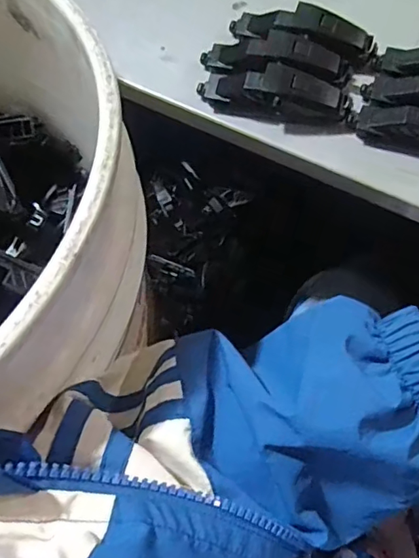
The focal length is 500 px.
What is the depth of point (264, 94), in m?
0.25
